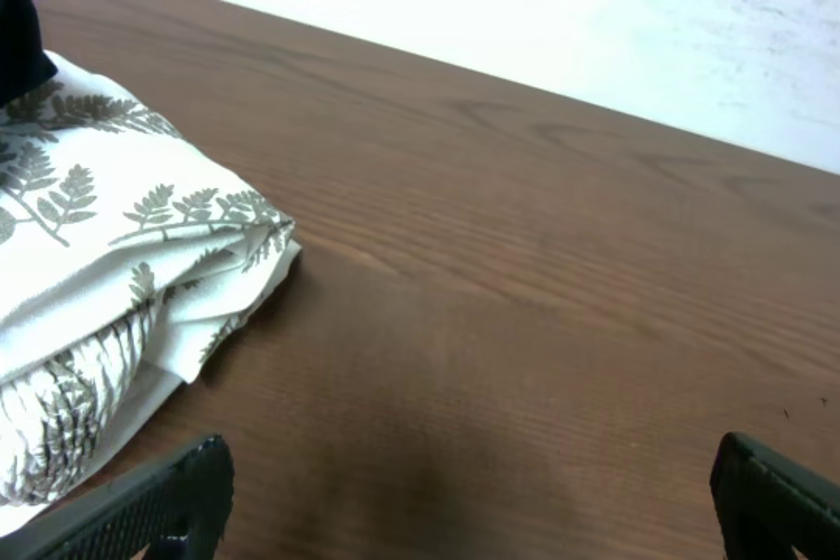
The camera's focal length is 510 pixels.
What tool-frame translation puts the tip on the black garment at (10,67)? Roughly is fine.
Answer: Left: 143 millimetres, up: 63 millimetres, forward: 101 millimetres.
